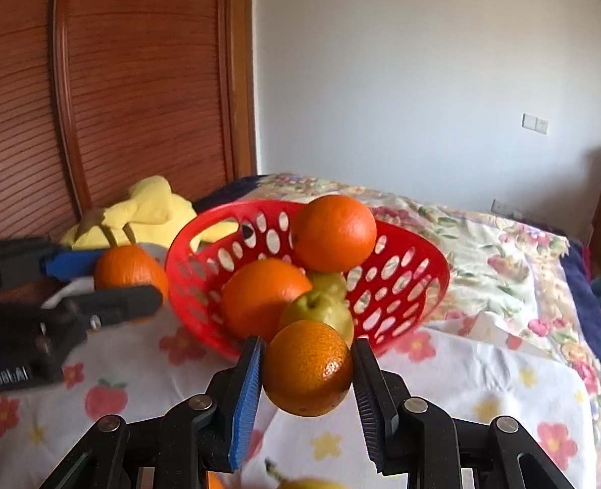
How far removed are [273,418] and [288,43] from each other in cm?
223.4

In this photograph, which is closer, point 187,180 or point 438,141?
point 187,180

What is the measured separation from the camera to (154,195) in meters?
0.705

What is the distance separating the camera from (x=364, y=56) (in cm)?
168.5

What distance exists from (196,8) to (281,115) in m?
1.314

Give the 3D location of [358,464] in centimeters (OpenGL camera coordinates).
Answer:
(4.2, -16.1, -18.5)

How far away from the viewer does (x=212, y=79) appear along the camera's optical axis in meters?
1.083

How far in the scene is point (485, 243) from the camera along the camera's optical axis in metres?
0.985

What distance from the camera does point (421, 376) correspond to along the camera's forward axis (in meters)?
0.254

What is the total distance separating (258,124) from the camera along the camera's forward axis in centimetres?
227.2

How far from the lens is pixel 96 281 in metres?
0.148

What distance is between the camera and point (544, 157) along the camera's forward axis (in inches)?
55.97

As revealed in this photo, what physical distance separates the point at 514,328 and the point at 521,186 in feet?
4.640

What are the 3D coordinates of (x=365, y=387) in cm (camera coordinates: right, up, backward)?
(2.0, -4.4, -8.8)

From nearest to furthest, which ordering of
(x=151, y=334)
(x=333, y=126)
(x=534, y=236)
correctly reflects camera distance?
(x=151, y=334) < (x=534, y=236) < (x=333, y=126)

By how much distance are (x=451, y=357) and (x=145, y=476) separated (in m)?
0.294

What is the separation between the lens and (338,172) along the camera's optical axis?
85.79 inches

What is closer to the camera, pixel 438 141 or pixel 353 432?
pixel 353 432

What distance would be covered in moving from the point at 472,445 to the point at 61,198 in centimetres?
98.7

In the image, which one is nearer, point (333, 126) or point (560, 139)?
point (560, 139)

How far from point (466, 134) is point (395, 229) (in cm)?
173.3

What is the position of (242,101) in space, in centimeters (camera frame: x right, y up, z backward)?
(-41.9, 102.5, -204.7)

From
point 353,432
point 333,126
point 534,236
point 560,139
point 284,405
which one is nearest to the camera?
point 284,405
